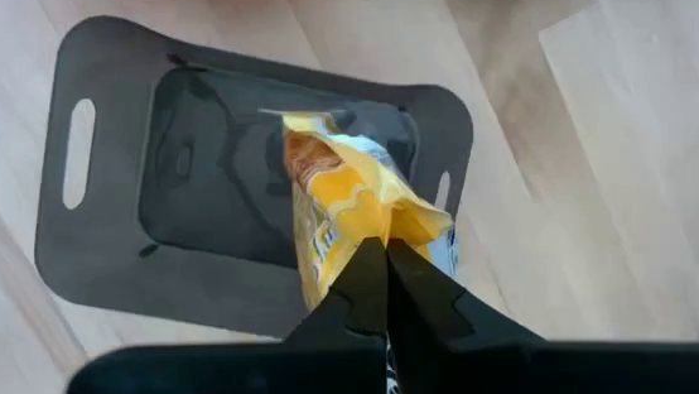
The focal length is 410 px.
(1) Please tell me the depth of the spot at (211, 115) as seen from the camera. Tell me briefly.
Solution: Maybe 267mm.
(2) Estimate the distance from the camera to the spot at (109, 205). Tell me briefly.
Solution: It's 273mm away.
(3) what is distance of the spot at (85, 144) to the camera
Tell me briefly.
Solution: It's roughly 266mm from the lens.
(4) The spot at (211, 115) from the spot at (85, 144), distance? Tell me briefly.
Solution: Approximately 84mm.
